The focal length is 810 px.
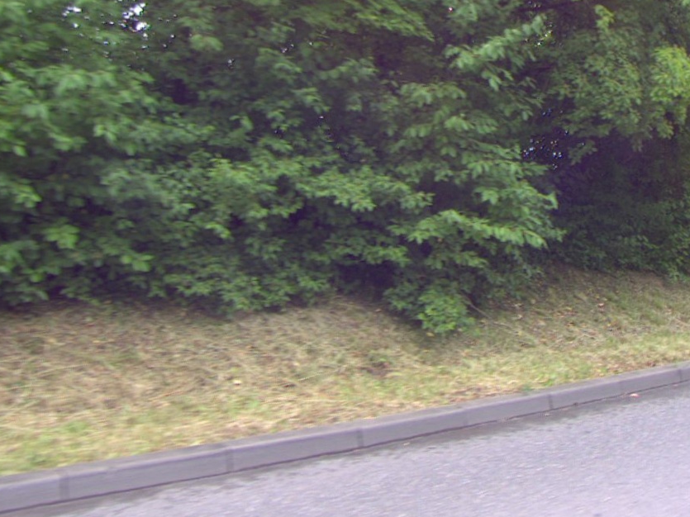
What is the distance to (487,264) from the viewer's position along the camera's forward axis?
30.9ft

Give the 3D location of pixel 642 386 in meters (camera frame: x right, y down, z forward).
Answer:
(2.64, 1.10, 7.55)

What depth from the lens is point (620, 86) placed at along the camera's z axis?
8710 mm

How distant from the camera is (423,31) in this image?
8162 mm

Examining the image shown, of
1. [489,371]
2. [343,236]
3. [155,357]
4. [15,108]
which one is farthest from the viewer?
[343,236]

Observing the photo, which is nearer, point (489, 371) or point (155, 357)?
point (155, 357)

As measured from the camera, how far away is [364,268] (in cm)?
904

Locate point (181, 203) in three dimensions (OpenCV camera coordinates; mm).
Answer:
(-1336, -431, 6528)

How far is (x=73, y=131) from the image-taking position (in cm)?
653

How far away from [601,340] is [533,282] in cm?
184

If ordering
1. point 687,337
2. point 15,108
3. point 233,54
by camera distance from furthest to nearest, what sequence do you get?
point 687,337 > point 233,54 > point 15,108

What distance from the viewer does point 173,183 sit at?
22.9 ft

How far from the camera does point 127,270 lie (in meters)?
7.25

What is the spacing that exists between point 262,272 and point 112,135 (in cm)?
214

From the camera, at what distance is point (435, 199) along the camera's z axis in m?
9.21

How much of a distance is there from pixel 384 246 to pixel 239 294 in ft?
5.44

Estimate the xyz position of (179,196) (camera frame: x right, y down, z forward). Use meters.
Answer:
(-1.53, -0.55, 7.36)

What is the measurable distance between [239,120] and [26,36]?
196cm

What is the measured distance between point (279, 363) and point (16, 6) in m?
3.47

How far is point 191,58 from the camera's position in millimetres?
8470

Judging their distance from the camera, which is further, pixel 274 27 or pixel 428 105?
pixel 428 105

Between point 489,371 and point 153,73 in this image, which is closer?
point 489,371

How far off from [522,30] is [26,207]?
16.3 feet
